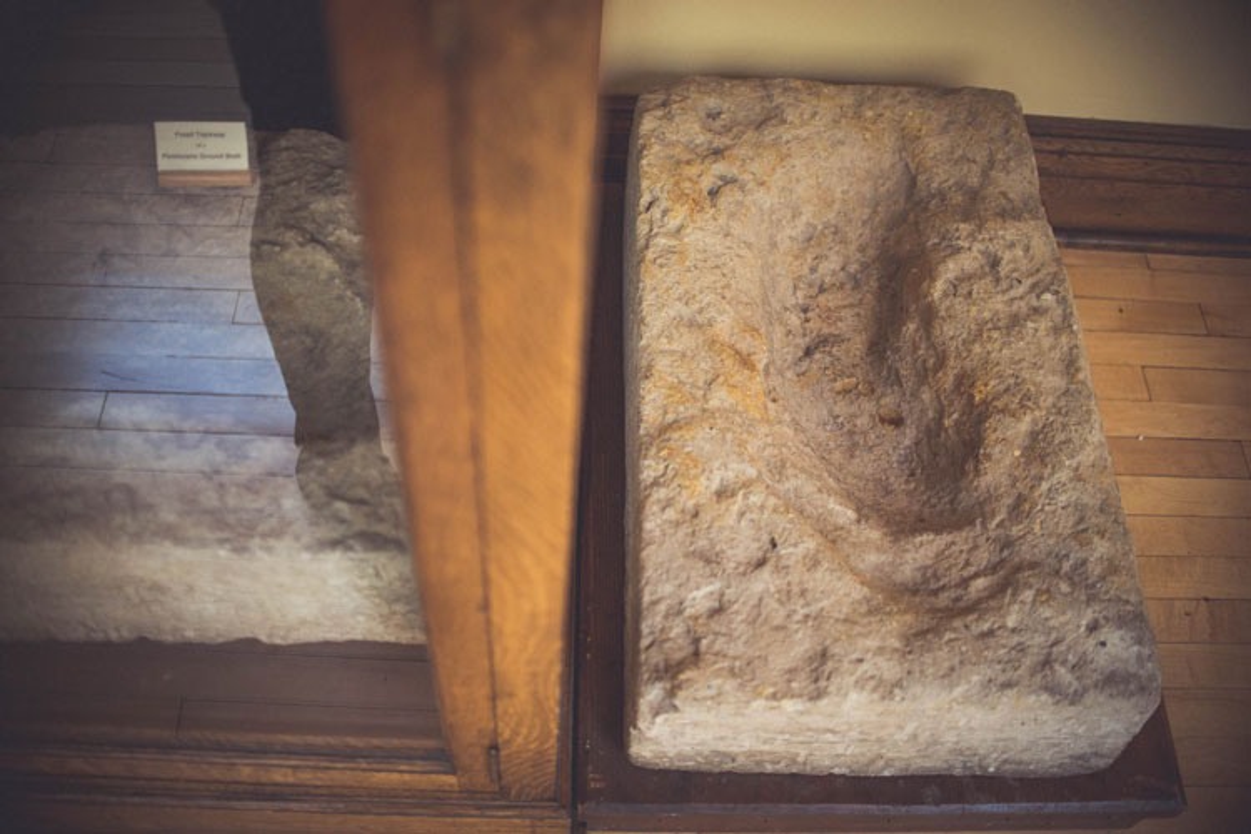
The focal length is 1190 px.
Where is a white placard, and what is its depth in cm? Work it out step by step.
Location: (200, 145)
Endpoints: (157, 145), (246, 145)
Size in the image = 246 - 157 = 89 px
Physical size ≈ 12.0 cm
Distance = focal length × physical size / size in the image = 1190 × 12.0 / 89 = 160.4 cm
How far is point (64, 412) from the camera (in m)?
1.627
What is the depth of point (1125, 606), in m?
1.860
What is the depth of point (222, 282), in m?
1.655
